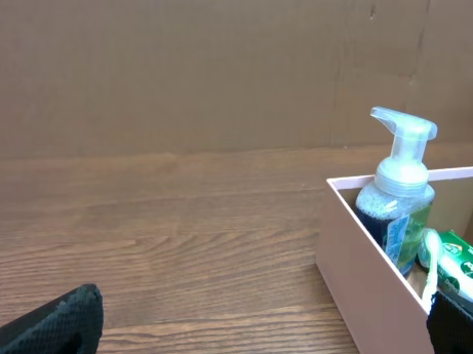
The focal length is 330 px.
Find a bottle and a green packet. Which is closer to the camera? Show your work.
Bottle: at (395, 198), depth ≈ 27.8 cm
Green packet: at (470, 276), depth ≈ 31.1 cm
Comparison: 27.8 < 31.1
Answer: bottle
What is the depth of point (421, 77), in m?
0.611
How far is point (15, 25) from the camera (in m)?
0.474
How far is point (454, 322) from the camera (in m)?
0.083
